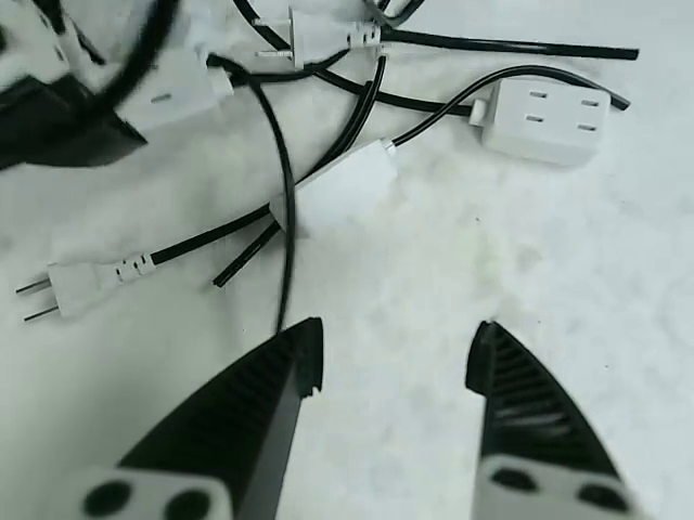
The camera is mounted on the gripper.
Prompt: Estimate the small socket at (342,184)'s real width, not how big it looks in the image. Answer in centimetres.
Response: 2.4 cm wide.

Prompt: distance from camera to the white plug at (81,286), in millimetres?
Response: About 202 mm.

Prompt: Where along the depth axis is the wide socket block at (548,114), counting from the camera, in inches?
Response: Roughly 8.2 in.

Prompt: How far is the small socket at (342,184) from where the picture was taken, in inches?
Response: That's 7.5 in.

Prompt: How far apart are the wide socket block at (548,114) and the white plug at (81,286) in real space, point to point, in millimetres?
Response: Around 207 mm, point to point.

